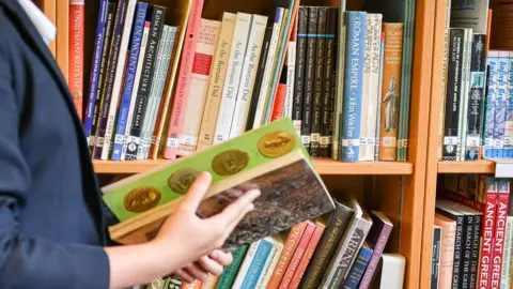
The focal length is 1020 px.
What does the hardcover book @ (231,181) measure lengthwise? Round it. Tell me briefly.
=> 1 foot or so.
